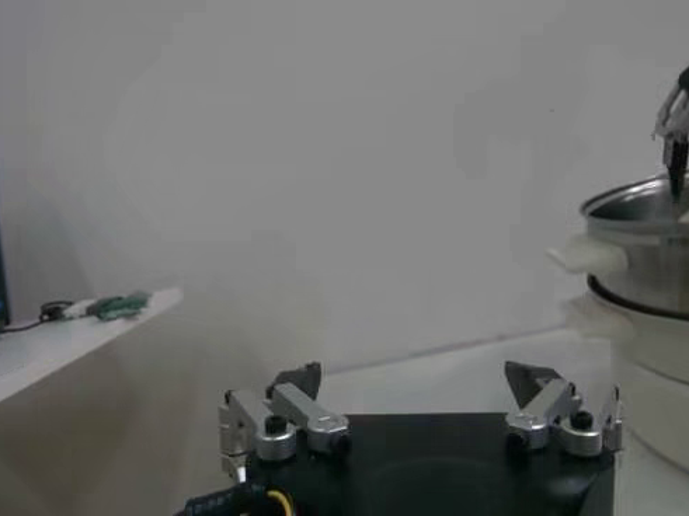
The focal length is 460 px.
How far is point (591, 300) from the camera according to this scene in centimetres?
40.3

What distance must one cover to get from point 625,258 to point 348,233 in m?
0.44

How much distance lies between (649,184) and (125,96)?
737 millimetres

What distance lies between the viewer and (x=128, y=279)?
81.0 centimetres

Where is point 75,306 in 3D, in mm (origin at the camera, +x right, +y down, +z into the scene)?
(-376, 68, 682)

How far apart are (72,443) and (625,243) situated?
3.244 feet

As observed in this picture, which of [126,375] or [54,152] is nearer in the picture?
[54,152]

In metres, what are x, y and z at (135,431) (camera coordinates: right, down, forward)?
(-0.382, 0.318, 0.878)

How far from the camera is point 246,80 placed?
70.6cm

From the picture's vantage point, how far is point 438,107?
2.193 feet

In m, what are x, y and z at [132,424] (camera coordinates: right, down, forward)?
(-0.385, 0.304, 0.875)

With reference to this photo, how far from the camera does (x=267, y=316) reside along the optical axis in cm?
78.6

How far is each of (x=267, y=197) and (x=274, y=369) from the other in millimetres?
294

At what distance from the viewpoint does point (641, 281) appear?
1.101ft

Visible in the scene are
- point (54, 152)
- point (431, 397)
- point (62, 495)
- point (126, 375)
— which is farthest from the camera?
point (62, 495)

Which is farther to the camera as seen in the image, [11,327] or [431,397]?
[11,327]

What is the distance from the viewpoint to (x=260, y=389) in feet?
2.69

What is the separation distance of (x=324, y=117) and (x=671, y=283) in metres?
0.52

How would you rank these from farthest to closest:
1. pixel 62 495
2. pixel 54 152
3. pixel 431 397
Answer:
pixel 62 495, pixel 54 152, pixel 431 397

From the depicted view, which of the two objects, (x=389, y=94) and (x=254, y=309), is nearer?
(x=389, y=94)

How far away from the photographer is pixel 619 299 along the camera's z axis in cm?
36.4

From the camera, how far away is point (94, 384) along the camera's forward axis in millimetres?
869

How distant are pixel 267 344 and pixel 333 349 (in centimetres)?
11.3
